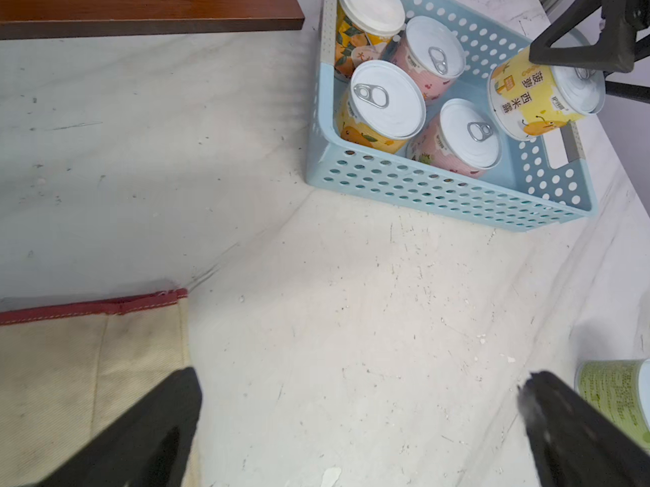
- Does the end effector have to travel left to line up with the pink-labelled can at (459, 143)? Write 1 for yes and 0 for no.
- 0
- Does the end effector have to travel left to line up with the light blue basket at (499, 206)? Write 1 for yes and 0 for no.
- 0
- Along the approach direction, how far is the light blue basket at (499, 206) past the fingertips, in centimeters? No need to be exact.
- 22 centimeters
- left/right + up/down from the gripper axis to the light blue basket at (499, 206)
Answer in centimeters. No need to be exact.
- right 13 centimeters / down 6 centimeters
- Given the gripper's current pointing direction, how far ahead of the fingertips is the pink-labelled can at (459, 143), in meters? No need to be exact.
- 0.24 meters
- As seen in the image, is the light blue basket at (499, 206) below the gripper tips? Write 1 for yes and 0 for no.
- 0
